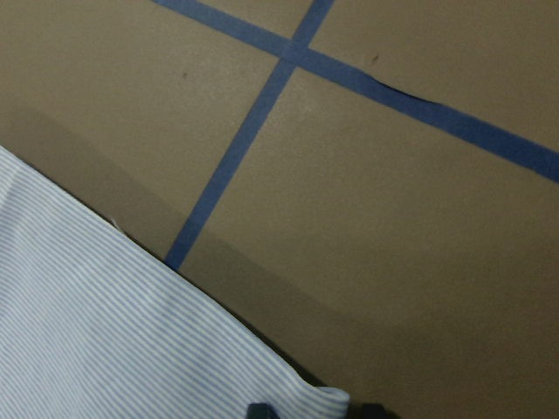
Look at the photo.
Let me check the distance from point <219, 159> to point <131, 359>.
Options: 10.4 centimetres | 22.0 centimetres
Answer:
10.4 centimetres
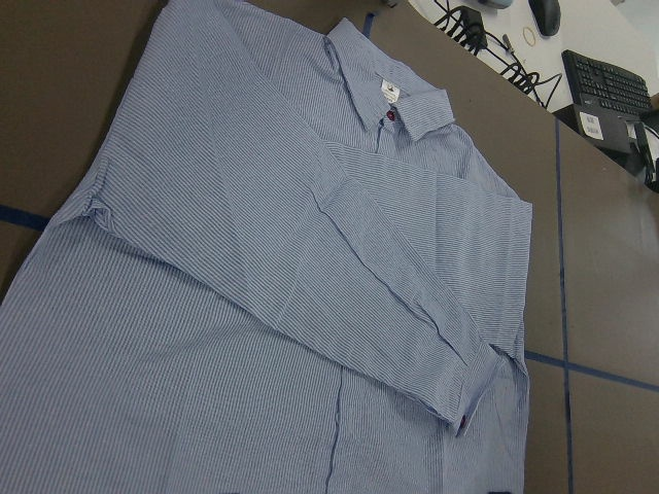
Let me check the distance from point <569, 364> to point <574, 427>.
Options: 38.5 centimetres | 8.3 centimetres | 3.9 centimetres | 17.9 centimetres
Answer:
8.3 centimetres
